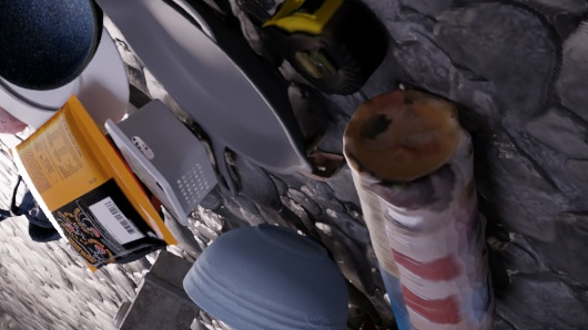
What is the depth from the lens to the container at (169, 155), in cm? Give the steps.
Edges: (106, 122), (189, 215)
Physical span parallel to the image plane ≈ 10.9 cm
Span in the image = √((189 - 106)² + (215 - 122)²) = 125 px
Focal length ≈ 1020 px
Depth = focal length × physical span / span in the image = 1020 × 10.9 / 125 = 88.9 cm
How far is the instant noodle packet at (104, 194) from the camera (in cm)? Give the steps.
Edges: (41, 125), (137, 259)
Physical span parallel to the image plane ≈ 16.1 cm
Span in the image = √((137 - 41)² + (259 - 125)²) = 165 px
Depth = focal length × physical span / span in the image = 1020 × 16.1 / 165 = 99.5 cm
